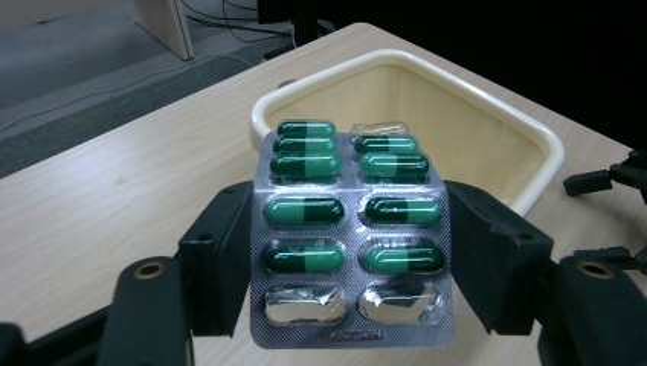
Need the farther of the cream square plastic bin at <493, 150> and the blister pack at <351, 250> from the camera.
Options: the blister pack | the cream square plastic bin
the cream square plastic bin

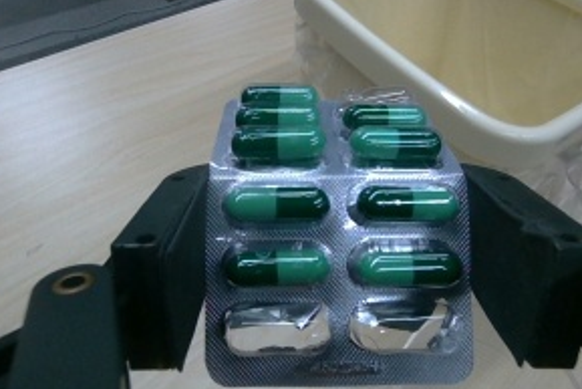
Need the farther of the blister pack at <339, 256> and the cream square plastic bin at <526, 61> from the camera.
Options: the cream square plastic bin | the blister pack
the cream square plastic bin

